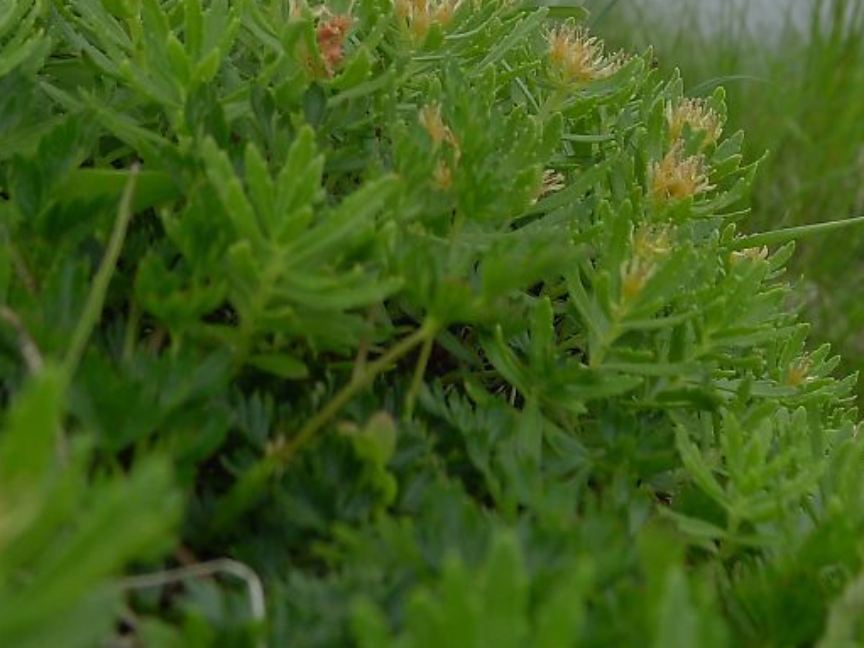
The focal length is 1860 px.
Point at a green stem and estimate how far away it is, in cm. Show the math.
Pixel: (317, 425)
Opposite edges: (215, 516), (435, 317)
Apparent size = sqrt((435 - 215)^2 + (516 - 317)^2) = 297 px
Physical size ≈ 6.8 cm
Distance from the camera = focal length * physical size / apparent size = 1860 * 6.8 / 297 = 42.6 cm
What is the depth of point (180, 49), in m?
0.47
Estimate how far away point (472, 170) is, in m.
0.48
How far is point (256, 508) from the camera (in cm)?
44.5
